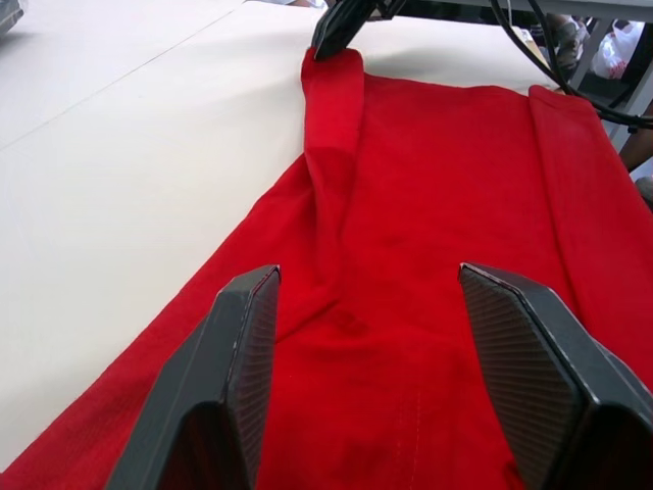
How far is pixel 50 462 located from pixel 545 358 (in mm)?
130

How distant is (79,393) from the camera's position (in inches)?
5.13

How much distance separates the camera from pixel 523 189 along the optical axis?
0.763 feet

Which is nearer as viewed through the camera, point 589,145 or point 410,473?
point 410,473

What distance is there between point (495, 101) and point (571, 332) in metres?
0.304

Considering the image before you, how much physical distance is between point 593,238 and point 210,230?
18.9 cm

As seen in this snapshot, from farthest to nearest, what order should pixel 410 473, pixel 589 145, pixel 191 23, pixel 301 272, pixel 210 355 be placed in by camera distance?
pixel 191 23, pixel 589 145, pixel 301 272, pixel 410 473, pixel 210 355

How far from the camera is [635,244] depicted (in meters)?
0.194

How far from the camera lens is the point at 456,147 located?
266 mm

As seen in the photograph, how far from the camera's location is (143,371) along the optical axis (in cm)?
13.2

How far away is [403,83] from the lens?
348 millimetres

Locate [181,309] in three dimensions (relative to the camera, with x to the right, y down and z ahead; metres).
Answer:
(-0.056, 0.025, 0.154)

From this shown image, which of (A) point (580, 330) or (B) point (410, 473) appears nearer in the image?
(A) point (580, 330)

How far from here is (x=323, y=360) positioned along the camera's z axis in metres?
0.135

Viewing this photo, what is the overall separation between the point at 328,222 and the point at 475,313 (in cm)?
11.2

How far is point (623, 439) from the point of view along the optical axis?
5.4cm

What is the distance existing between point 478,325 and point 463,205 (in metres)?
0.140

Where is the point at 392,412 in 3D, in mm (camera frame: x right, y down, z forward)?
(19, 50, 119)

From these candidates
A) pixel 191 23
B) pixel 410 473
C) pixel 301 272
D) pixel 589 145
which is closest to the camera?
pixel 410 473

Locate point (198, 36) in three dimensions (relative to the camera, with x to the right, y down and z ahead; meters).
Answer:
(-0.154, -0.250, 0.480)

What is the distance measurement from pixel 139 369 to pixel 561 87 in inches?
15.74

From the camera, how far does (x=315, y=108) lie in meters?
0.295

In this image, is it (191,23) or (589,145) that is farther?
(191,23)
